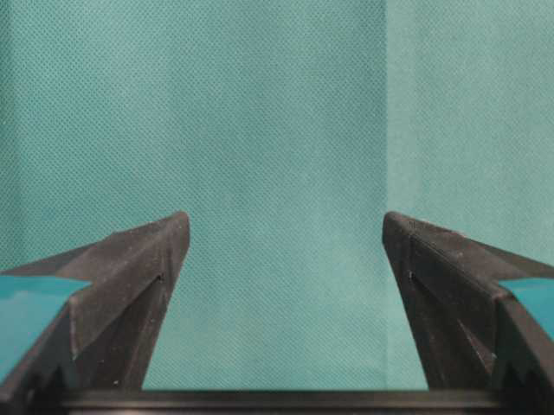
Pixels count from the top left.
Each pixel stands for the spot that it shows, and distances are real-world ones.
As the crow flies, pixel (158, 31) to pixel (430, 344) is 6.0in.
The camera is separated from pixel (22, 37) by 8.2in.
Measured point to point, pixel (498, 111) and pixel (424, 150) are 1.3in apart.
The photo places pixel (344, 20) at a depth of 8.4in.
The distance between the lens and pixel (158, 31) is 8.3in.
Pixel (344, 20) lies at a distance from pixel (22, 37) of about 4.8in.
